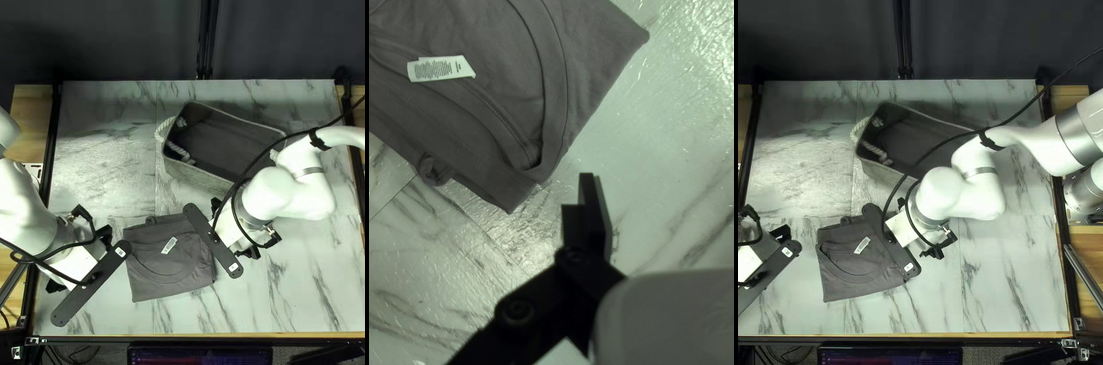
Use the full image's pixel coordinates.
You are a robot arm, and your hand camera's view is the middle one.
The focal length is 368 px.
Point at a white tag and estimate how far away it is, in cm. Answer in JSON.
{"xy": [440, 68], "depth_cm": 30.3}
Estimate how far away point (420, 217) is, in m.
0.376
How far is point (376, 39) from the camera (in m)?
0.304
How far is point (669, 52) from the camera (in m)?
0.321
